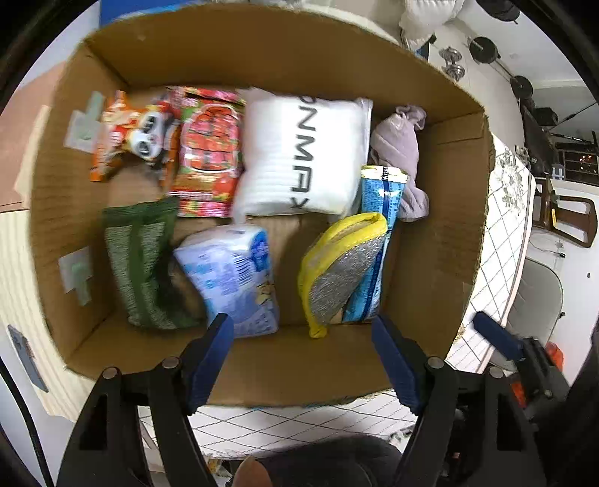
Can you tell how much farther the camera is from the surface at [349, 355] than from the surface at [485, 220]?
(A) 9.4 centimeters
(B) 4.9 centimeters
B
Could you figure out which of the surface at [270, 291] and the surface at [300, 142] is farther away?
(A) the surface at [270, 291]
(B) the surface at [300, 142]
A
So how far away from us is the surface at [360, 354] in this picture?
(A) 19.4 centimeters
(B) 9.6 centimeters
A
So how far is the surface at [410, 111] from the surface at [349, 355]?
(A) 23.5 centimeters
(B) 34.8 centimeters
A
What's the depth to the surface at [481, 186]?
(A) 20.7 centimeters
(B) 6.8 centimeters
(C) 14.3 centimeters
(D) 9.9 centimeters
C
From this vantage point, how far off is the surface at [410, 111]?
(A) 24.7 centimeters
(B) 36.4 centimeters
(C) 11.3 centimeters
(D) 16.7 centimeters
D
